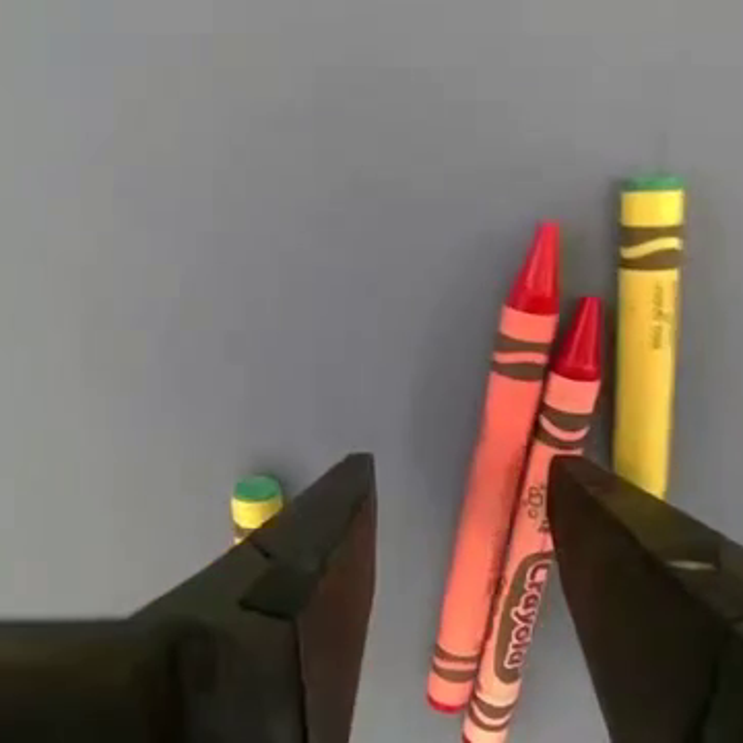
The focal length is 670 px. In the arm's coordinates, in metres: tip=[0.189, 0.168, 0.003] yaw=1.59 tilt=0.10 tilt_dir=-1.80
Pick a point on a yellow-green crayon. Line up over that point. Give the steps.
Yellow-green crayon: pixel (649, 329)
Spot straight below the gripper: (476, 475)
Error right in the picture ≈ 0.026 m
Error up in the picture ≈ 0.025 m
Picture right, in the arm's axes = (cos(yaw), sin(yaw)) = (cos(1.59), sin(1.59)) = (-0.019, 1.000)
Picture up, in the arm's axes = (-sin(yaw), cos(yaw)) = (-1.000, -0.019)
Move = error right × picture right + error up × picture up = 0.026 × (-0.019, 1.000) + 0.025 × (-1.000, -0.019) = (-0.025, 0.026) m
New position = tip + move = (0.189, 0.168) + (-0.025, 0.026) = (0.164, 0.194) m
Length of the move = √((-0.025)² + 0.026²) = 0.036 m
Lined up before moving (within 0.02 m)? 0.036 ≥ 0.02, so no
